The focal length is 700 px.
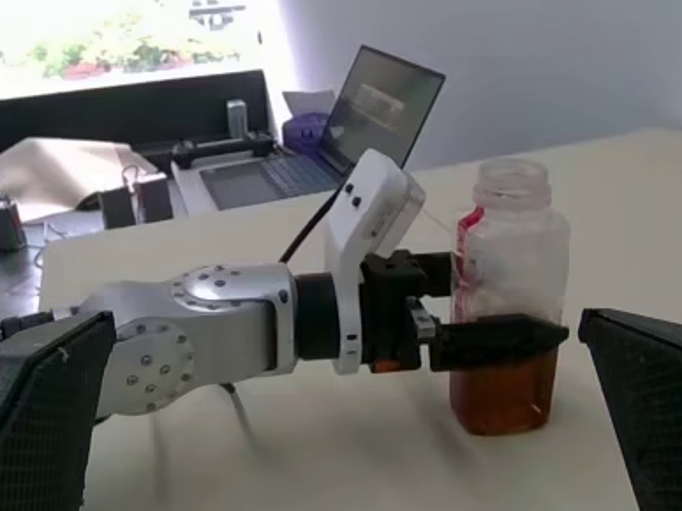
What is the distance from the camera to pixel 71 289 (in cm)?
61.8

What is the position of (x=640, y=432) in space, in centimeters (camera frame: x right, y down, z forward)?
(3.8, 2.3, 9.2)

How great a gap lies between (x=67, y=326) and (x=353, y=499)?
0.304 metres

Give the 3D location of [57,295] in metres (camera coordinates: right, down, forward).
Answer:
(-0.263, 0.037, 0.617)

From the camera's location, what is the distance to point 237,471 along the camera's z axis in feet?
1.265

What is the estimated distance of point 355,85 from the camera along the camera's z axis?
4.823ft

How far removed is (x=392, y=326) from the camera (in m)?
0.374

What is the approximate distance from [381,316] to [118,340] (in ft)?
0.449

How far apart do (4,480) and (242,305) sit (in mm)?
289

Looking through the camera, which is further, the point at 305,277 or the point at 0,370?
the point at 305,277

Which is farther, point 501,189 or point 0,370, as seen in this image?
point 501,189

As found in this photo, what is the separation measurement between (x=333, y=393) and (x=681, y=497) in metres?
0.372

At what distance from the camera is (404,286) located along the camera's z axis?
0.370 meters

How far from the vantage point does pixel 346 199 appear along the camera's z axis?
36.9cm

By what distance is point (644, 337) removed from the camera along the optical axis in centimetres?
9.2

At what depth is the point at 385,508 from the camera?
1.179 ft

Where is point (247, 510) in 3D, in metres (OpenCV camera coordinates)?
(-0.050, 0.135, 0.360)

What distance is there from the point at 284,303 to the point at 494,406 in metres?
0.138

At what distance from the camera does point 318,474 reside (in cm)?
38.2

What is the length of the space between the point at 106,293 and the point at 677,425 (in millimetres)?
305
